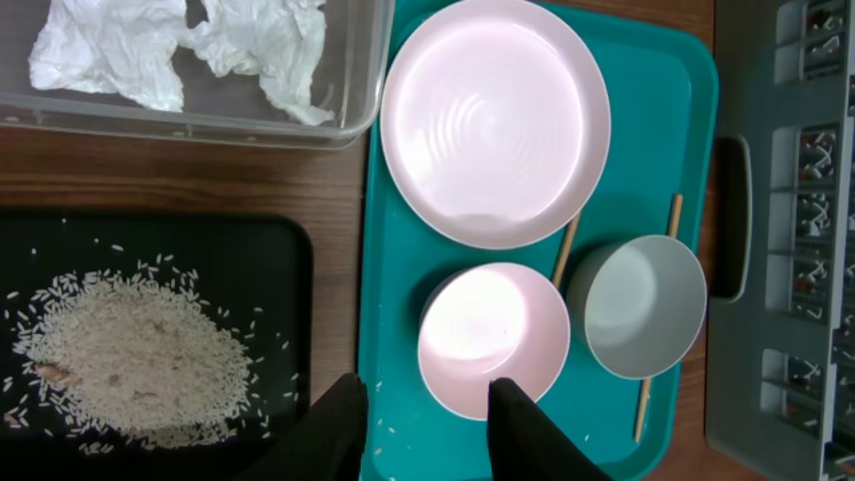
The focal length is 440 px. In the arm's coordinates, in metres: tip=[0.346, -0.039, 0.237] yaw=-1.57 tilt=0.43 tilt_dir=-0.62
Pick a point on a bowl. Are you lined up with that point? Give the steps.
Bowl: pixel (636, 294)
Going straight down, the gripper lands at: (343, 251)
Error right in the image ≈ 0.264 m
Error up in the image ≈ -0.045 m
Image right, in the arm's axes = (cos(yaw), sin(yaw)) = (cos(-1.57), sin(-1.57)) = (0.001, -1.000)
Image up, in the arm's axes = (-sin(yaw), cos(yaw)) = (1.000, 0.001)
Move = error right × image right + error up × image up = 0.264 × (0.001, -1.000) + (-0.045) × (1.000, 0.001) = (-0.045, -0.264) m
Target = tip + move = (0.346, -0.039) + (-0.045, -0.264) = (0.301, -0.303) m
Length of the move = √((-0.045)² + (-0.264)²) = 0.268 m
Lined up (within 0.02 m)? 0.268 ≥ 0.02, so no
